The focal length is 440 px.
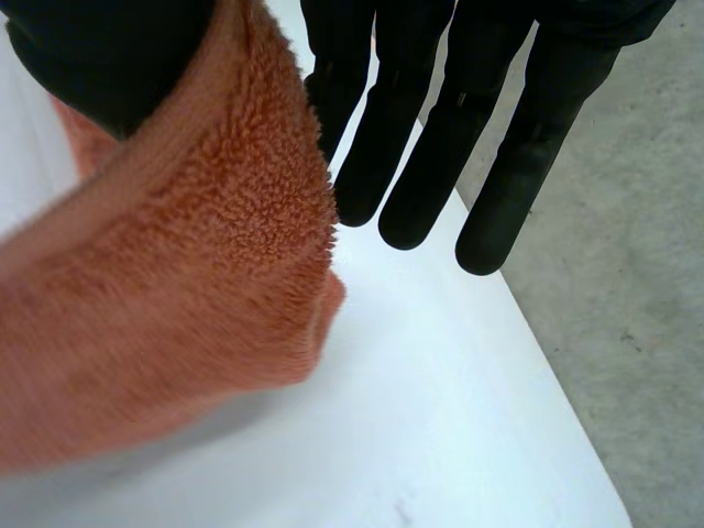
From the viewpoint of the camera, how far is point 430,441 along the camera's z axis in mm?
361

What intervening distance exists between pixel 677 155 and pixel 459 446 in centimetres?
41.5

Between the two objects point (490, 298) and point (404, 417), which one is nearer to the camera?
point (404, 417)

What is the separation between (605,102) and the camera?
1.750 ft

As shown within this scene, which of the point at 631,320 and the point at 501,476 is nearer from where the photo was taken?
the point at 501,476

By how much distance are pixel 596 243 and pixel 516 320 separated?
0.144m

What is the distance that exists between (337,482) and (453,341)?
22.0cm

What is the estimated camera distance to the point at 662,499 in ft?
1.772

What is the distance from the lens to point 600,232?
55.3 centimetres

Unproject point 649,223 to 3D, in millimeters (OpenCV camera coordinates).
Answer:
(364, -44, 518)

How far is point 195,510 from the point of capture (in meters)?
0.220

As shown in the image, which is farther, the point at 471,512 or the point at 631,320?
the point at 631,320

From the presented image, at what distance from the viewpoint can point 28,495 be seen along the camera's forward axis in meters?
0.182

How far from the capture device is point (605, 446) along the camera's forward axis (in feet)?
1.887

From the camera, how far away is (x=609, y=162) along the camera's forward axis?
53.8 cm

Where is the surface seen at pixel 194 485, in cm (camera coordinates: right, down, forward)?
(-8.1, 11.8, 22.5)

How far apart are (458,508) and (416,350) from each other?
0.133 metres

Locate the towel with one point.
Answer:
(188, 319)
